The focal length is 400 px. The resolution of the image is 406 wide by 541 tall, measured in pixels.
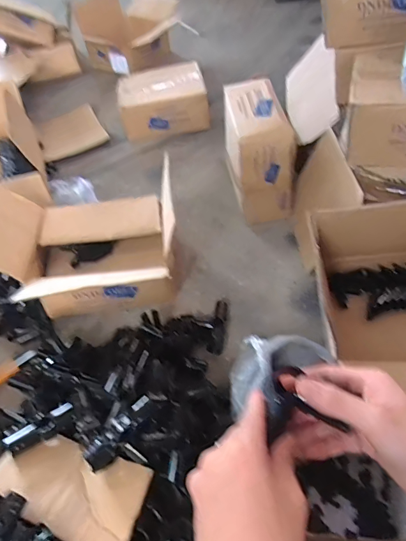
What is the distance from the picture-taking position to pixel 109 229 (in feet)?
3.459

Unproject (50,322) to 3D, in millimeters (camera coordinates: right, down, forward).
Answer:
(-389, 133, 1015)

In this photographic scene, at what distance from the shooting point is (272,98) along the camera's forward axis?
110.3 centimetres

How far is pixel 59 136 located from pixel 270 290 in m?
1.114

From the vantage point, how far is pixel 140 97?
5.057 feet

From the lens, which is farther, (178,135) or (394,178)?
(178,135)

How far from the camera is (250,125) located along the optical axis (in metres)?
1.034

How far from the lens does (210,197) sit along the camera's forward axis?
1319 mm

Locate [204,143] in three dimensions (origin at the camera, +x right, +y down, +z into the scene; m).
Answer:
(0.006, -0.488, 1.520)

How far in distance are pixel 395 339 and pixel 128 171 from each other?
1118 millimetres

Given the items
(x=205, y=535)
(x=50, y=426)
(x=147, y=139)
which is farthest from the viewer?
(x=147, y=139)

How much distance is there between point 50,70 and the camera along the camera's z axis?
1907 mm

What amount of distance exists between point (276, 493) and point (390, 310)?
24.41 inches

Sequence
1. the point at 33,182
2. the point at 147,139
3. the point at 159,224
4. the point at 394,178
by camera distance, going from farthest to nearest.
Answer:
the point at 147,139 > the point at 33,182 > the point at 159,224 > the point at 394,178

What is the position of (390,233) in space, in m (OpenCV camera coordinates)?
(0.384, -0.076, 0.813)

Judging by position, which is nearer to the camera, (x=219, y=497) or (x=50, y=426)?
(x=219, y=497)

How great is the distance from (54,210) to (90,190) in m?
0.189

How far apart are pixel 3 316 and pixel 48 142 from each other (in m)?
0.851

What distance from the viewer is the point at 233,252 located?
1.149 metres

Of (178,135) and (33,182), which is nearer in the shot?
(33,182)

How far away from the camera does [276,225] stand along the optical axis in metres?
1.176

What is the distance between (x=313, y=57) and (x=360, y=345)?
98.1cm

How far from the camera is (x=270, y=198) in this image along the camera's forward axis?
1123 millimetres
